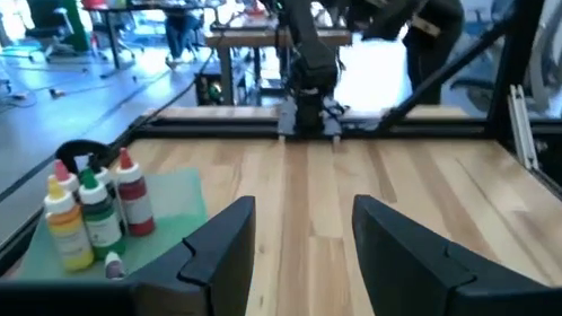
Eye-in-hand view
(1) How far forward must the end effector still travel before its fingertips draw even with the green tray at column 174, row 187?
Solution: ~0.347 meters
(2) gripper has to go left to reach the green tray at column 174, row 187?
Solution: yep
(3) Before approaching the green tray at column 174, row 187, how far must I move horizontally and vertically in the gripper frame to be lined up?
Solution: 0.144 meters left, 0.159 meters down
